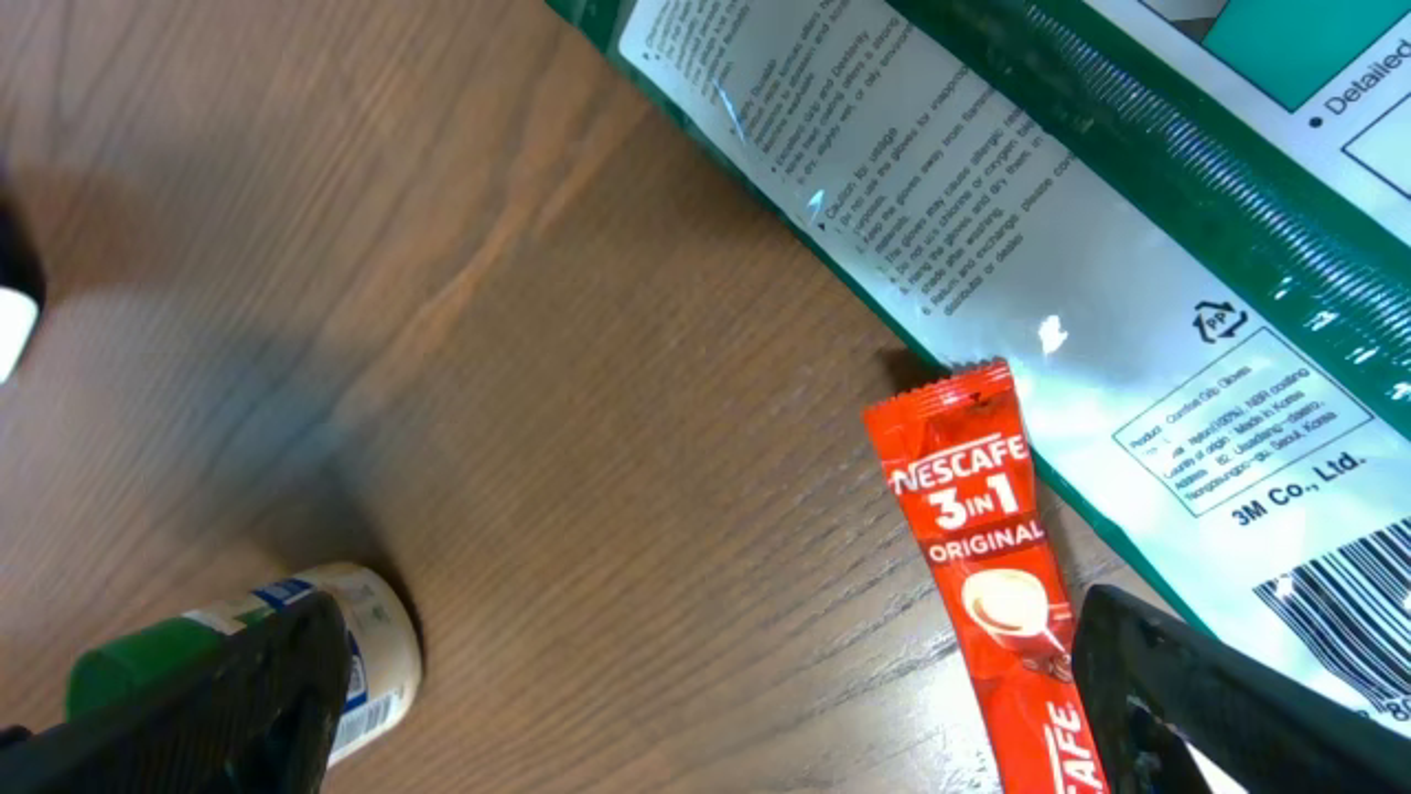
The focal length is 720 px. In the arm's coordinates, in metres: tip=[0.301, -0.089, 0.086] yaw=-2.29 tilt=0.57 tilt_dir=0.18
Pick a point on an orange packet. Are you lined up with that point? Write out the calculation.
Orange packet: pixel (949, 428)
Where the gripper would land: (874, 502)
Offset right in the picture ≈ 0.020 m
Offset up in the picture ≈ 0.021 m
Picture right, in the arm's axes = (cos(yaw), sin(yaw)) = (cos(-2.29), sin(-2.29)) = (-0.659, -0.752)
Picture up, in the arm's axes = (-sin(yaw), cos(yaw)) = (0.752, -0.659)
Move = offset right × picture right + offset up × picture up = 0.020 × (-0.659, -0.752) + 0.021 × (0.752, -0.659) = (0.003, -0.029) m
New position = tip + move = (0.301, -0.089) + (0.003, -0.029) = (0.304, -0.118) m
Length of the move = √(0.003² + (-0.029)²) = 0.029 m
Lined up (within 0.02 m)? 0.029 ≥ 0.02, so no
